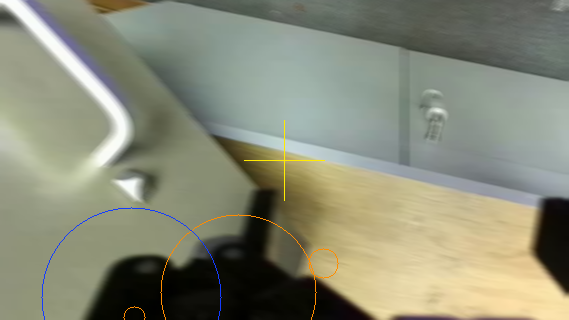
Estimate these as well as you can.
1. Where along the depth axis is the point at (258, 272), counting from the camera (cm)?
roughly 10.9 cm
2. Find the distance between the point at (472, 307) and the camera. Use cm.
roughly 35.8 cm
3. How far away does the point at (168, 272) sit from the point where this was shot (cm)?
roughly 11.0 cm
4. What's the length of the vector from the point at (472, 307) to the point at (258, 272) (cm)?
roughly 30.1 cm
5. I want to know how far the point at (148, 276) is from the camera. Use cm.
roughly 10.6 cm
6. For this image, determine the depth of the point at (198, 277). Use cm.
roughly 11.5 cm
